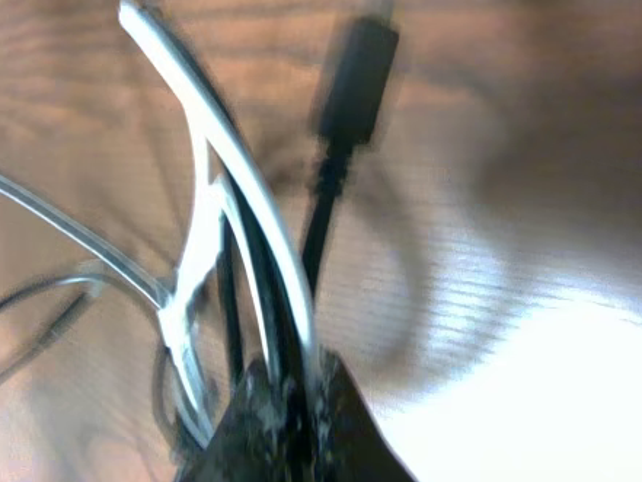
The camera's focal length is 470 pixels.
Compute the depth of the black plug in camera coordinates. I need it in cm. No need to be exact.
Answer: 11
Tell me whether the surface at <575, 254> is closer to the camera than the surface at <16, 54>. (yes/no)
Answer: yes
